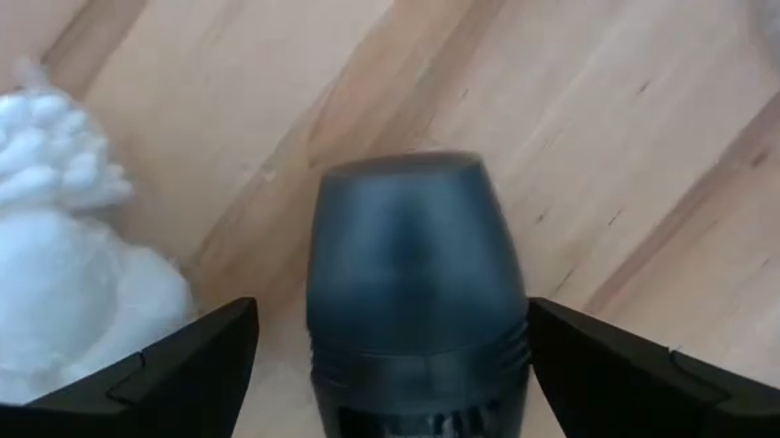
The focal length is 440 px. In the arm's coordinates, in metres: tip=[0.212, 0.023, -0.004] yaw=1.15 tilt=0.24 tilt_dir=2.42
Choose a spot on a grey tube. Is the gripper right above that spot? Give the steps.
Grey tube: at (414, 315)
Where the gripper would land: (394, 321)
Offset right in the picture ≈ -0.001 m
Offset up in the picture ≈ 0.010 m
Picture right, in the arm's axes = (cos(yaw), sin(yaw)) = (cos(1.15), sin(1.15)) = (0.408, 0.913)
Picture up, in the arm's axes = (-sin(yaw), cos(yaw)) = (-0.913, 0.408)
Move = offset right × picture right + offset up × picture up = -0.001 × (0.408, 0.913) + 0.010 × (-0.913, 0.408) = (-0.010, 0.003) m
Target = tip + move = (0.212, 0.023) + (-0.010, 0.003) = (0.202, 0.026) m
Length of the move = √((-0.010)² + 0.003²) = 0.010 m
Lined up (within 0.02 m)? 0.010 < 0.02, so yes
